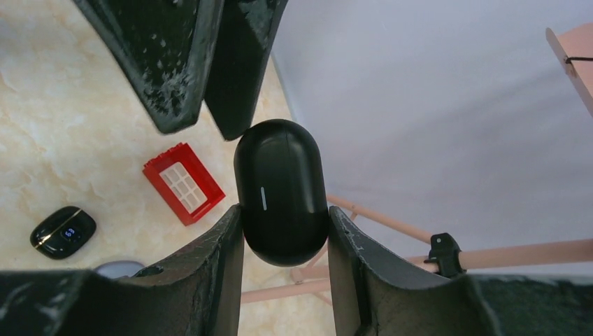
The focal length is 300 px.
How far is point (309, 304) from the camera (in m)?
0.54
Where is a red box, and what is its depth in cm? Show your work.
Position in the image: (177, 175)
Opposite edges: (163, 198), (203, 166)
Apparent size = √((203 − 163)² + (198 − 166)²) = 51 px
Physical size ≈ 7.1 cm
Depth = focal length × physical size ÷ apparent size = 300 × 7.1 ÷ 51 = 41.8 cm
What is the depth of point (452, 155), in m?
0.50
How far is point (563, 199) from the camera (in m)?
0.43
